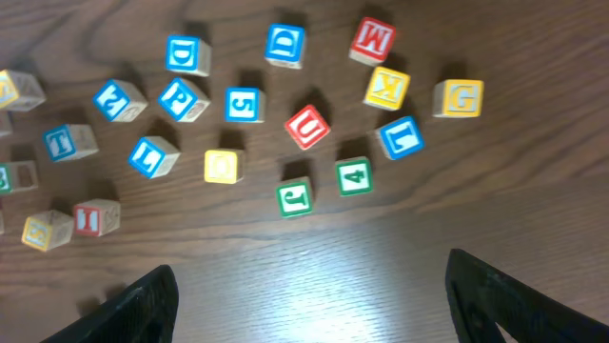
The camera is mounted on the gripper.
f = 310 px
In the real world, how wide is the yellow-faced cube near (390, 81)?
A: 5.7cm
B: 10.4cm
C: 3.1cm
C
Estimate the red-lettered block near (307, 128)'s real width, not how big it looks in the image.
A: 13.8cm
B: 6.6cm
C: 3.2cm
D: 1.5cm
C
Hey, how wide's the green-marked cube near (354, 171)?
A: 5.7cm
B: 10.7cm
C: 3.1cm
C
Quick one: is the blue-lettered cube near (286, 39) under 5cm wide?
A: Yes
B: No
A
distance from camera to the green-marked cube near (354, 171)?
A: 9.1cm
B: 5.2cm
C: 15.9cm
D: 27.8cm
D
